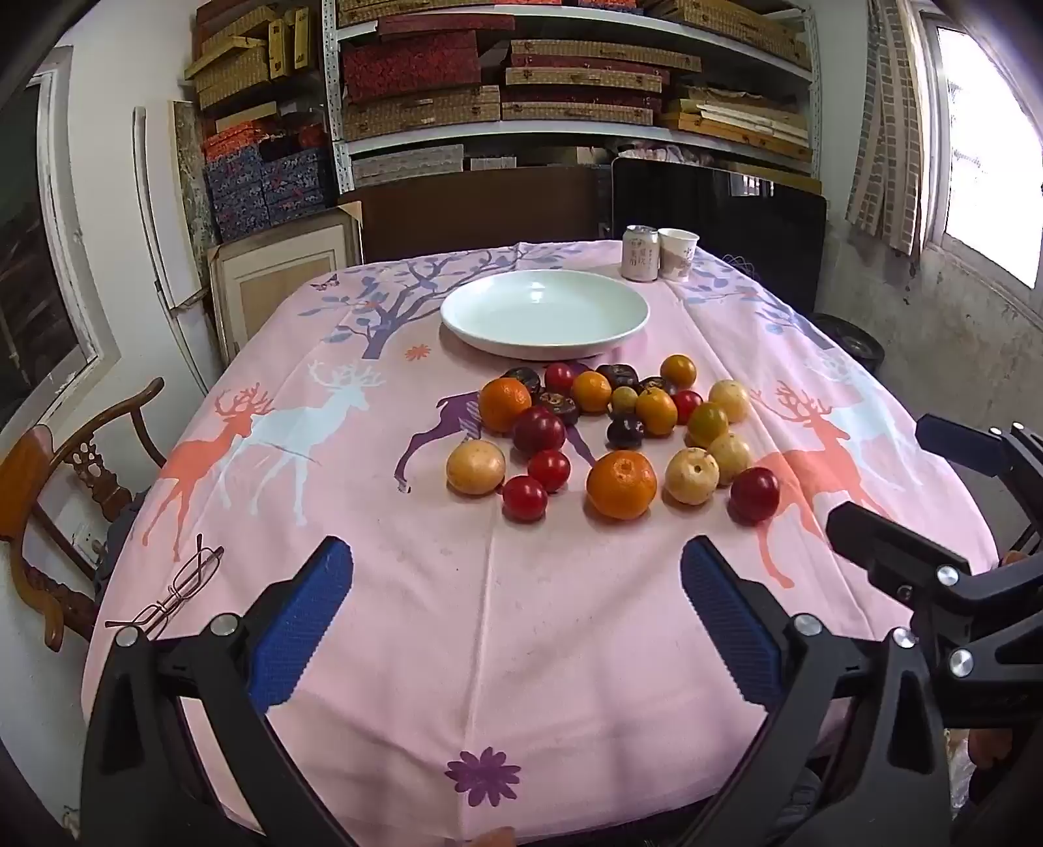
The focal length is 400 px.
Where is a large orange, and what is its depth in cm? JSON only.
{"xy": [621, 485], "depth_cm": 25.4}
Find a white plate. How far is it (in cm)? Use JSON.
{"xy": [545, 313], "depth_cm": 51.4}
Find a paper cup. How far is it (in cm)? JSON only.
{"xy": [678, 253], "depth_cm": 59.0}
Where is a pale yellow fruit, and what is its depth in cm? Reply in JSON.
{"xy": [693, 476], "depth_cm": 26.0}
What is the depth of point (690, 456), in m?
0.269
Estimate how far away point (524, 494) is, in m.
0.265
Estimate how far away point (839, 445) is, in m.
0.302
